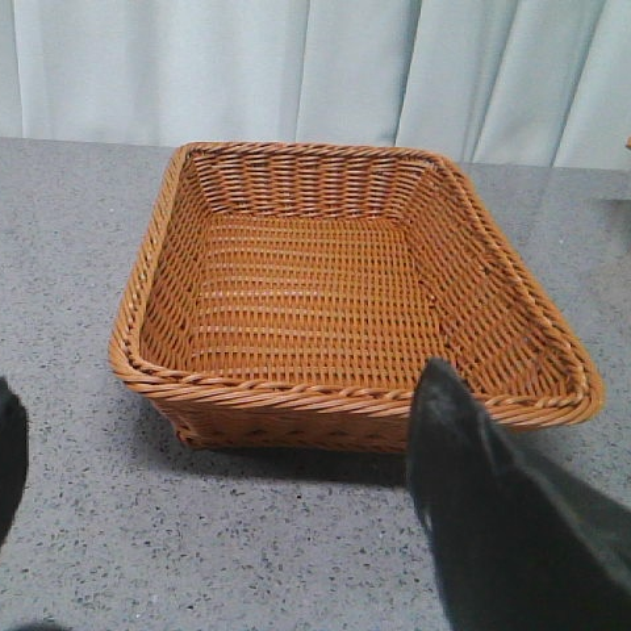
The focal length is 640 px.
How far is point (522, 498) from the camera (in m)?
0.079
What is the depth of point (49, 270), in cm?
50.8
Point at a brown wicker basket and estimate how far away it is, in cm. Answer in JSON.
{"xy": [301, 279], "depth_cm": 49.5}
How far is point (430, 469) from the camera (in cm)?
10.0
